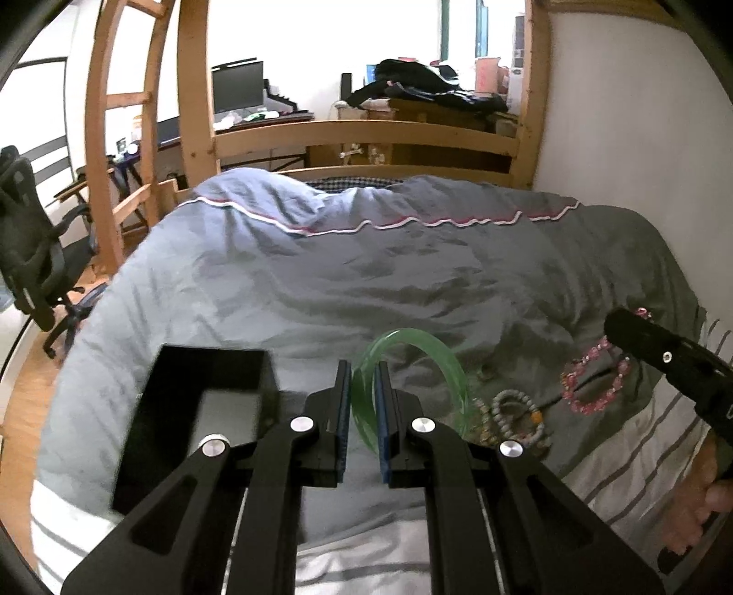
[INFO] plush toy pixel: No plush toy in this image.
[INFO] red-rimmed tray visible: No.
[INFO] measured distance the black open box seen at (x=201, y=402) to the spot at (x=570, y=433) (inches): 16
